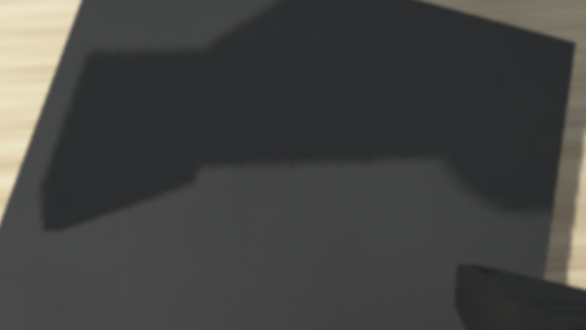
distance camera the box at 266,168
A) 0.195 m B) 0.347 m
A
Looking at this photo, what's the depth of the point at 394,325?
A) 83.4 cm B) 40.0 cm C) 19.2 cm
C
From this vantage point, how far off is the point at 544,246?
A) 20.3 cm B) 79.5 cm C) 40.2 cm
A
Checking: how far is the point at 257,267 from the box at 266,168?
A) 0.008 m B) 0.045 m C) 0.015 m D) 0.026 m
D
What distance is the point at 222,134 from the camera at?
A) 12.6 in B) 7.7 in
B
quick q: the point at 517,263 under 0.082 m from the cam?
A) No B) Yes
A
